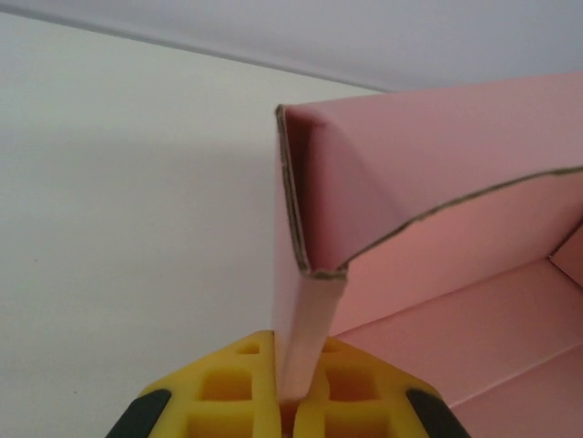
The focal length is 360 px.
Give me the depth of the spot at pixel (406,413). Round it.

About 6 cm.

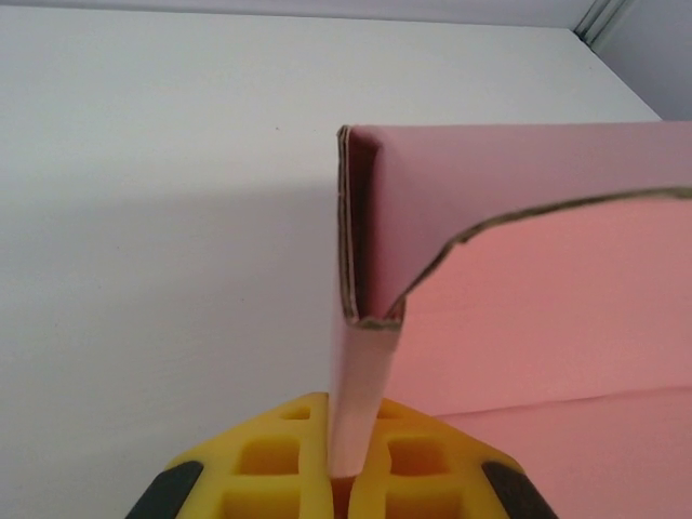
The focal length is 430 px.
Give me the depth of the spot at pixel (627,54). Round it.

About 66 cm.

